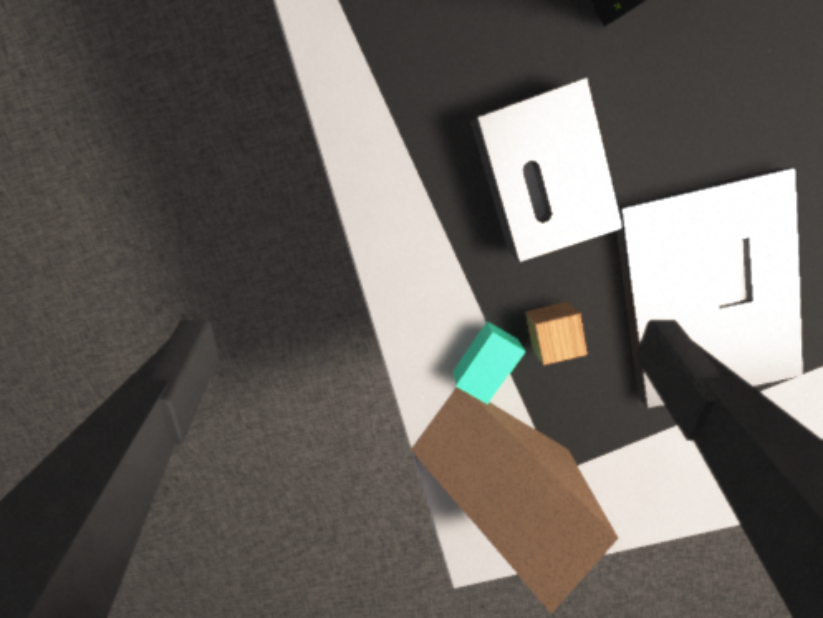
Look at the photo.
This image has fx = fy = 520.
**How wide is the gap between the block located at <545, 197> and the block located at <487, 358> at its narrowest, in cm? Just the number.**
6.4

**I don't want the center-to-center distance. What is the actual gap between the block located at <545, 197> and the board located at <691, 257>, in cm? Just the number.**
1.2

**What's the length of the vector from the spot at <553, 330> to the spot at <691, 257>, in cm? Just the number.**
12.8

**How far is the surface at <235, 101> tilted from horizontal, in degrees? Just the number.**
0

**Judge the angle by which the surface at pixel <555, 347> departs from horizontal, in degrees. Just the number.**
0

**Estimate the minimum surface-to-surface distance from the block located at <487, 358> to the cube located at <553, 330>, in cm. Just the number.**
1.1

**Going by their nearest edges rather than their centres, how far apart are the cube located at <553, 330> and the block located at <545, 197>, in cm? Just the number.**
5.6

